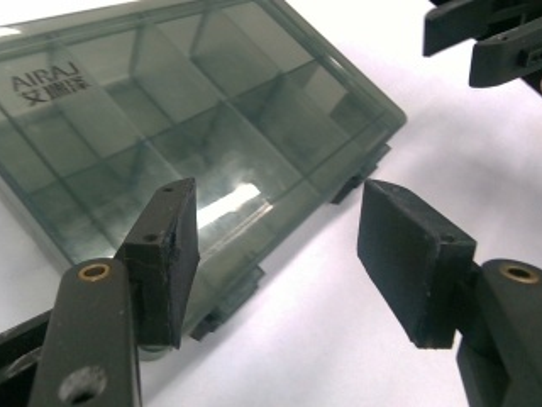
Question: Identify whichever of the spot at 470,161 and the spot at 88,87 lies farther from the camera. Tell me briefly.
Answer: That would be the spot at 470,161.

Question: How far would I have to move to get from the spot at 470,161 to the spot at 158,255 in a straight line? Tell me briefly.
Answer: I get 32.7 centimeters.

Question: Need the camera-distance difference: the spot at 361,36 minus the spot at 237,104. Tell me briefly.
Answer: 18.3 centimeters more distance.

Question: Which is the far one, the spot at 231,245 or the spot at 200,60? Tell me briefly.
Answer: Probably the spot at 200,60.

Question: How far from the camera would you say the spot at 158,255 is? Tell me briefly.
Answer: Approximately 7.2 centimeters.

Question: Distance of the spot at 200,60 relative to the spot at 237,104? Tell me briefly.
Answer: 3.2 centimeters

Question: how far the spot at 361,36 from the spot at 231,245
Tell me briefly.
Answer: approx 30.5 centimeters

